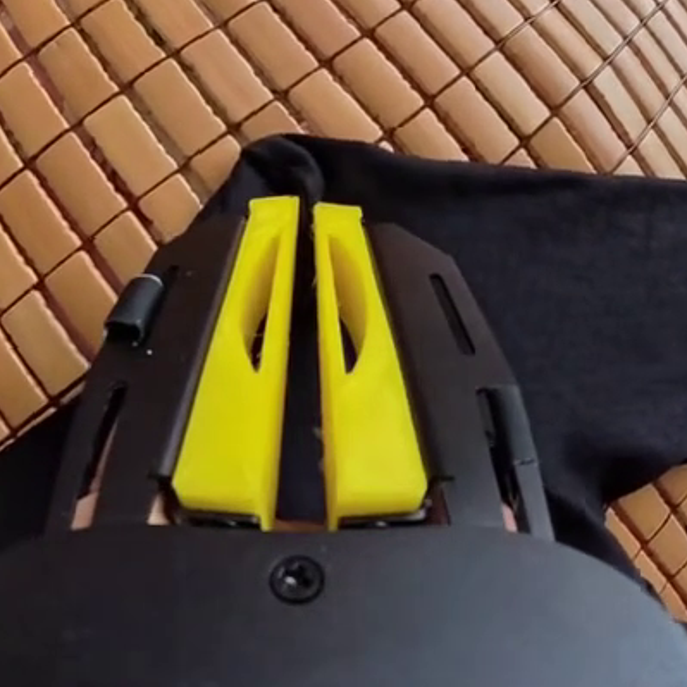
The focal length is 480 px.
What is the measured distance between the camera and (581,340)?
22.4cm

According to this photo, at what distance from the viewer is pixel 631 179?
21.7 centimetres

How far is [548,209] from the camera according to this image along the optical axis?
0.214 m

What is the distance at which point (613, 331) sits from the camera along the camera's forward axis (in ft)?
0.746

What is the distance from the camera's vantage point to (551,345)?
222 millimetres

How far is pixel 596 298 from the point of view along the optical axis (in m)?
0.224

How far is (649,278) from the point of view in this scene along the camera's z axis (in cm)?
22.9

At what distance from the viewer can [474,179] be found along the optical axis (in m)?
0.203

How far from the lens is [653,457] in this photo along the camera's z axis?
229 millimetres
